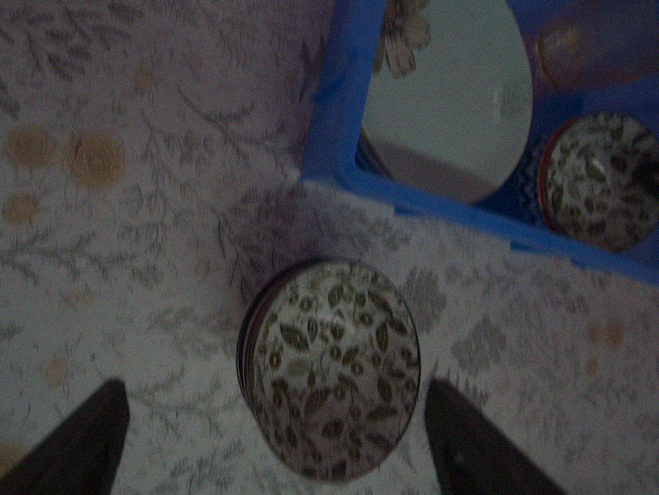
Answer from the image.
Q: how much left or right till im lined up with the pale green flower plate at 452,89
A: right by 16.2 cm
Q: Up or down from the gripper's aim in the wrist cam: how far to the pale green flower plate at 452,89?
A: up by 3.1 cm
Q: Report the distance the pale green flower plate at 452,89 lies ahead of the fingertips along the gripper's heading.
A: 26.1 cm
